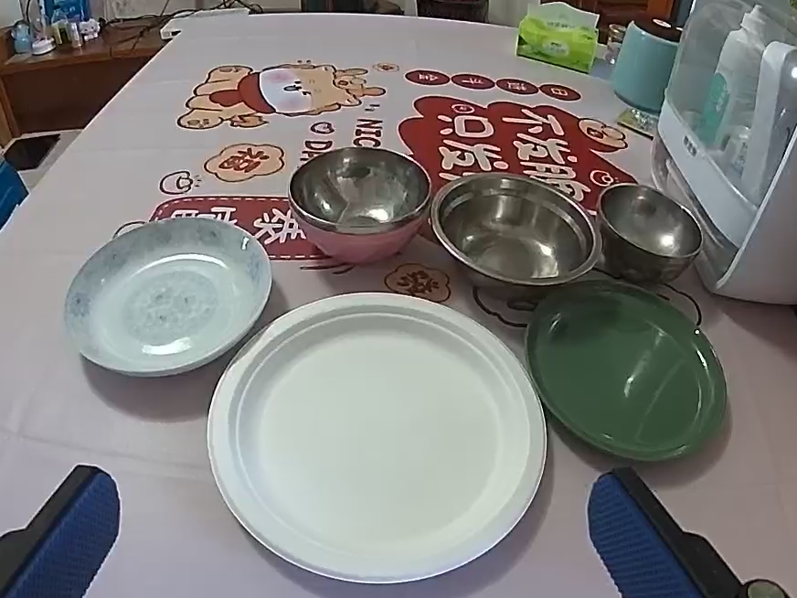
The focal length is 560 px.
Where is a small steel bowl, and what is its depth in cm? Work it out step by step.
Location: (358, 202)
Endpoints: (291, 205), (428, 205)
Apparent size = 428 - 291 = 137 px
Real size ~ 11.6 cm
Distance from the camera = focal length * real size / apparent size = 560 * 11.6 / 137 = 47.4 cm
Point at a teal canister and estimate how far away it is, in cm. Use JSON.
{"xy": [648, 53], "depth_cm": 68.4}
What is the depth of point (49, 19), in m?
2.005
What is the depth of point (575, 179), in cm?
59.7
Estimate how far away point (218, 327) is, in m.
0.444
